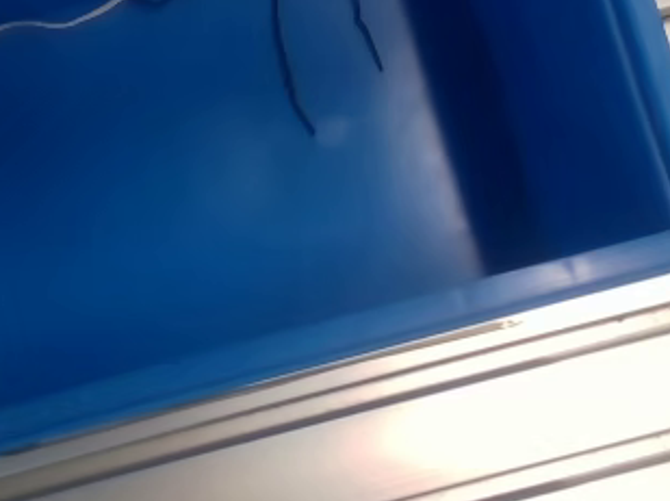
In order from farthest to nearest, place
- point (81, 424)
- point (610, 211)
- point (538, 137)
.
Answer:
point (538, 137)
point (610, 211)
point (81, 424)

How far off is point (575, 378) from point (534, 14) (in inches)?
4.92

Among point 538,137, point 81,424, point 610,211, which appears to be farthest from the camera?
point 538,137

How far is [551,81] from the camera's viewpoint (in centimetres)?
39.6

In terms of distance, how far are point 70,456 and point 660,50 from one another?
0.741 ft

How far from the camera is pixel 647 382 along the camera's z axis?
44.7cm

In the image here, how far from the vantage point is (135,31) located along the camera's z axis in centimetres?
44.4

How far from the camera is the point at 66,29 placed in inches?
17.41

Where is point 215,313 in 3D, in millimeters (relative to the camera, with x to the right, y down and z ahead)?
(-39, 21, 437)

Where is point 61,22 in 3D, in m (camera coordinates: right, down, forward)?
(-0.093, -0.077, 0.442)

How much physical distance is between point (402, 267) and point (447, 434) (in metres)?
0.056

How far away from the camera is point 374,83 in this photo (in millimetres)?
449

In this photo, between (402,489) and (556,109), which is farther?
(402,489)

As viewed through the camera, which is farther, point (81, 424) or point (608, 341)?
point (608, 341)

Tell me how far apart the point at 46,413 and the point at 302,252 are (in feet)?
0.471

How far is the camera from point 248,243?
0.440m

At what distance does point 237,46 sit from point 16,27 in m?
0.076

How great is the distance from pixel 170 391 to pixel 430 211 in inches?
6.09

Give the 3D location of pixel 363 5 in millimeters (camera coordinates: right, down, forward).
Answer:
(10, -84, 451)

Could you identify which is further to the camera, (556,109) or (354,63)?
(354,63)

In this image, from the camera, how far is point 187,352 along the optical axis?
1.427ft

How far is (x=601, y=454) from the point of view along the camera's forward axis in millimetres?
444

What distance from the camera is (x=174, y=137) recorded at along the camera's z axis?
44.2cm
